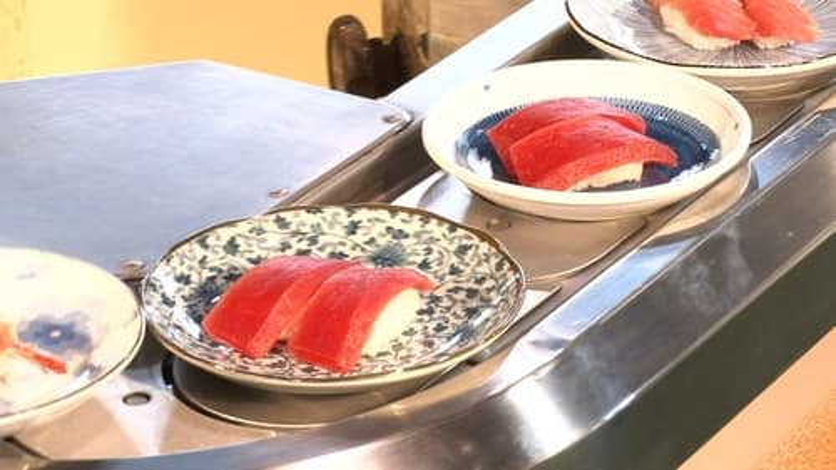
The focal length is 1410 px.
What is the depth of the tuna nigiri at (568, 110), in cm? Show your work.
Endpoints: (500, 162), (639, 116)
Actual size ≈ 10.2 cm
Apparent size = √((639 − 500)² + (162 − 116)²) = 146 px
Depth = focal length × actual size ÷ apparent size = 1410 × 10.2 ÷ 146 = 98.5 cm
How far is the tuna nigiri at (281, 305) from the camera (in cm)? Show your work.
Endpoints: (243, 355), (340, 259)
Actual size ≈ 7.6 cm
Apparent size = √((340 − 243)² + (355 − 259)²) = 136 px
Depth = focal length × actual size ÷ apparent size = 1410 × 7.6 ÷ 136 = 78.8 cm
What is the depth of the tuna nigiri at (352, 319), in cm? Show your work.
Endpoints: (306, 362), (403, 268)
Actual size ≈ 7.4 cm
Apparent size = √((403 − 306)² + (362 − 268)²) = 135 px
Depth = focal length × actual size ÷ apparent size = 1410 × 7.4 ÷ 135 = 77.3 cm
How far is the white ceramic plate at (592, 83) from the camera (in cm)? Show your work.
Endpoints: (422, 139), (752, 139)
Actual size ≈ 23.8 cm
Apparent size = 752 − 422 = 330 px
Depth = focal length × actual size ÷ apparent size = 1410 × 23.8 ÷ 330 = 101.7 cm
